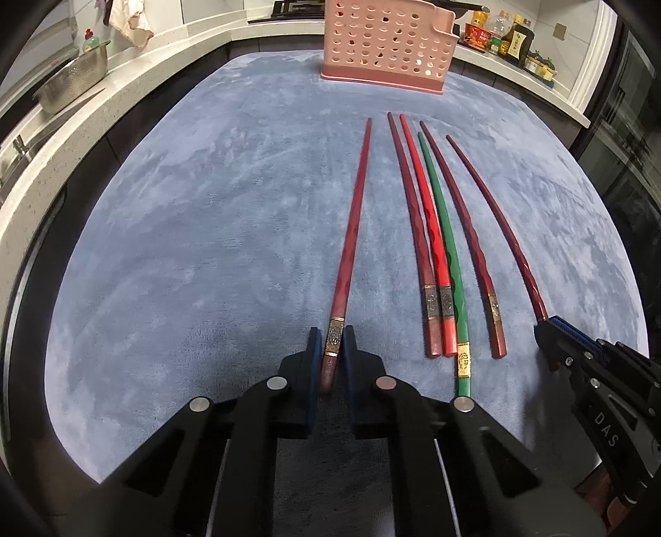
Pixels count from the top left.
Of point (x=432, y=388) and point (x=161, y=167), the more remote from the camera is point (x=161, y=167).
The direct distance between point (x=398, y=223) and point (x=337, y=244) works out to 1.8 inches.
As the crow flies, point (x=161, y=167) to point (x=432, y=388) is 10.7 inches.
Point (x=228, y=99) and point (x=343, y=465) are 14.4 inches apart.
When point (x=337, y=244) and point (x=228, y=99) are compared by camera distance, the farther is point (x=228, y=99).
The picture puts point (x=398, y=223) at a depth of 6.3 inches.
